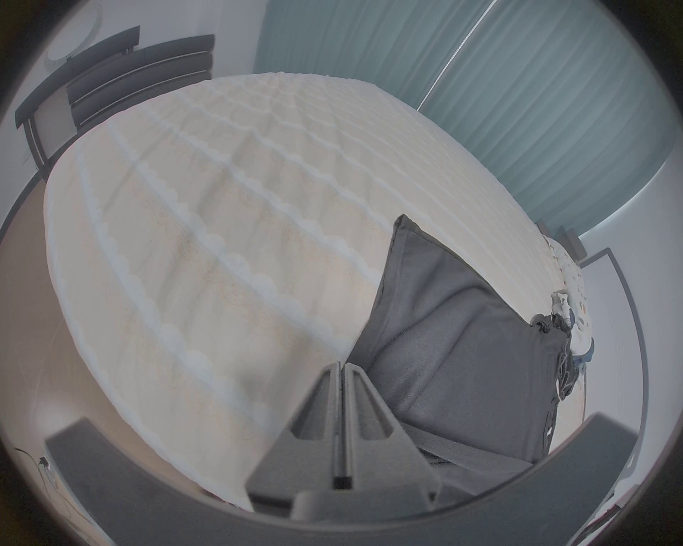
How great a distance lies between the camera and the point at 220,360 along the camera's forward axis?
0.351 feet

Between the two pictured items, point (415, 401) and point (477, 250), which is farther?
point (477, 250)

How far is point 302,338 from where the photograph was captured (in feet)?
0.442

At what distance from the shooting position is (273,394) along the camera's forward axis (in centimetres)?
11.0

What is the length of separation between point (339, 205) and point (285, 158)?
0.327 feet

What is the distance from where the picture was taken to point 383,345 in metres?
0.150

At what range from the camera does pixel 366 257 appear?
19.1 centimetres

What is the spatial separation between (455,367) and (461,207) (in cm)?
34.1

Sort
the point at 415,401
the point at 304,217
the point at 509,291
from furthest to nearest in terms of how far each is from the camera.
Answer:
the point at 509,291
the point at 304,217
the point at 415,401

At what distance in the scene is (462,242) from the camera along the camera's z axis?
28.6 cm

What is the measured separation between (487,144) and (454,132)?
0.259 meters

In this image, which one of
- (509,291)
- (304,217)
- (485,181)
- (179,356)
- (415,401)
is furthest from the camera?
(485,181)

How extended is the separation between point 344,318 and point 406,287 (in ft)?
0.247

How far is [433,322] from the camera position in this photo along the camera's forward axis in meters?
0.177

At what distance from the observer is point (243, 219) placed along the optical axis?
0.518 feet

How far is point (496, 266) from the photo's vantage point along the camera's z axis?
12.20 inches

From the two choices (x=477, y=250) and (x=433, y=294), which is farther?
(x=477, y=250)

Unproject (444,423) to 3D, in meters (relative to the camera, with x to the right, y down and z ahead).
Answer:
(0.103, 0.149, 0.137)

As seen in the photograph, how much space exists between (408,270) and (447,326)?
7.7cm

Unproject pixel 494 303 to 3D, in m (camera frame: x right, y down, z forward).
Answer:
(0.245, 0.047, 0.240)

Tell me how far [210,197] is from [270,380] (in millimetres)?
175

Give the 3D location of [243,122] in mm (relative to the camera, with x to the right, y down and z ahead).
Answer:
(-153, -239, 219)

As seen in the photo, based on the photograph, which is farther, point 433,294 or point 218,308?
point 433,294
